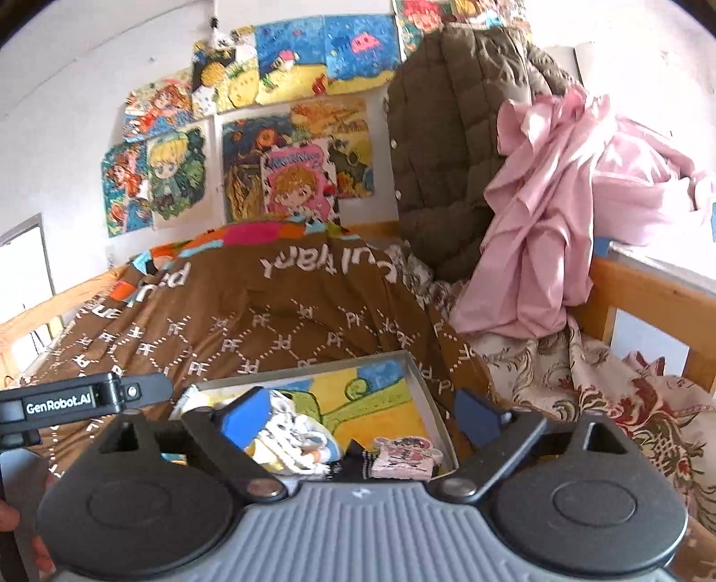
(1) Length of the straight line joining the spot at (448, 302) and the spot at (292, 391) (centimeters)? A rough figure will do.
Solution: Around 33 centimeters, point to point.
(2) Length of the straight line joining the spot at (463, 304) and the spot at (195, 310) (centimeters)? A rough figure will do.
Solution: Around 50 centimeters, point to point.
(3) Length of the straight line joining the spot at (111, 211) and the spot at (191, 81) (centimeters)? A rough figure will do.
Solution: Around 60 centimeters, point to point.
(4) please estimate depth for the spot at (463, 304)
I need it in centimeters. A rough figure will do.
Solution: The spot at (463, 304) sits about 49 centimeters away.
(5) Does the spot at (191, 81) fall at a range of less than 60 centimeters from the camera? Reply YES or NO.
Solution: NO
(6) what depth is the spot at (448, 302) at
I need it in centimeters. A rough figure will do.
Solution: It's 62 centimeters away.
